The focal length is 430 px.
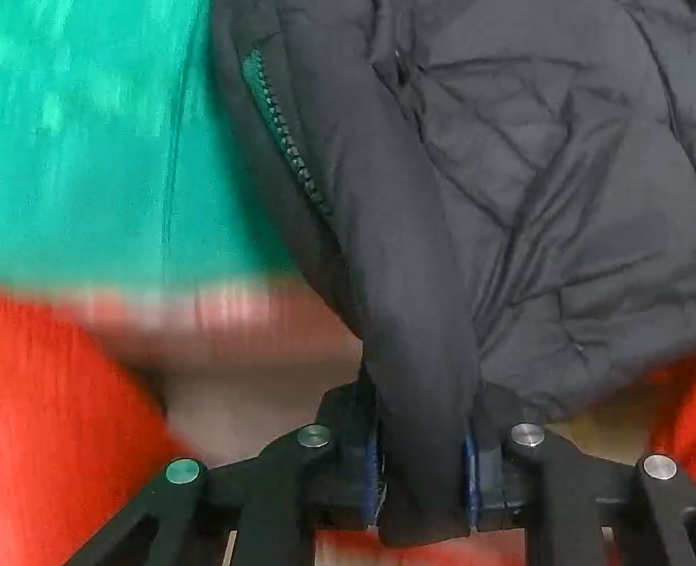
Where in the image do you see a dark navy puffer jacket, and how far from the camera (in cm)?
(490,93), 15.0 cm

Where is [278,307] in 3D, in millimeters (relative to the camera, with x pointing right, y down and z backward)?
(-28, 10, -172)

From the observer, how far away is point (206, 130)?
161 mm

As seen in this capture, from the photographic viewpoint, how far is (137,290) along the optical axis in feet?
0.506

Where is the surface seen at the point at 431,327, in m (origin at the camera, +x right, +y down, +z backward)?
(0.016, 0.009, -0.081)

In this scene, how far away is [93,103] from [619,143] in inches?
8.96

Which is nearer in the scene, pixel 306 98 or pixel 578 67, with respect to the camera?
pixel 306 98

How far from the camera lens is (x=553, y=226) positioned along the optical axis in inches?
5.46

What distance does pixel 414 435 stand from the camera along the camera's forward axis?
0.264ft

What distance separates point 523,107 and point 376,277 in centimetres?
11.6

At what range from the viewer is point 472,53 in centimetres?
15.0

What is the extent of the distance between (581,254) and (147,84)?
0.185 metres

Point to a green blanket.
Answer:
(33, 23)

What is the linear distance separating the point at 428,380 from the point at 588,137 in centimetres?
13.5

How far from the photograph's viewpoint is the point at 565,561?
4.6 centimetres

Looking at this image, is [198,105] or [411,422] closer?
[411,422]

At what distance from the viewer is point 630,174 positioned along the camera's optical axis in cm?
15.0

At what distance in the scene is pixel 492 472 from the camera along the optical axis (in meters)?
0.071
